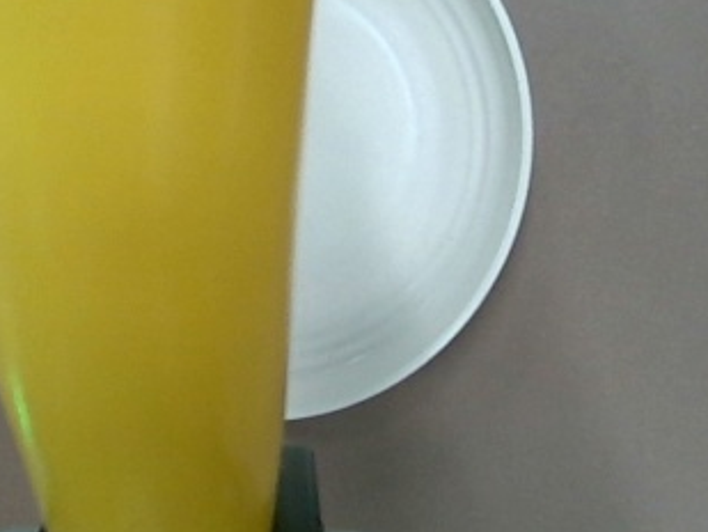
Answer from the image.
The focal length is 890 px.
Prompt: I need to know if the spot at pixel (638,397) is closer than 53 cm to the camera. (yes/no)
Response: Yes.

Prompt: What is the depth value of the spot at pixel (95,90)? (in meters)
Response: 0.062 m, roughly.

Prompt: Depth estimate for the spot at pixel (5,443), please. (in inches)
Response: The depth is 14.4 in.

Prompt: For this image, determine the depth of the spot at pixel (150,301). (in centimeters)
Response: The spot at pixel (150,301) sits about 7.7 cm away.

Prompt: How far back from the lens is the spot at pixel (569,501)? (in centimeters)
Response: Its depth is about 33.0 cm.

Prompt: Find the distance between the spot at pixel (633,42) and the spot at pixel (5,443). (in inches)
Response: It's about 11.4 in.

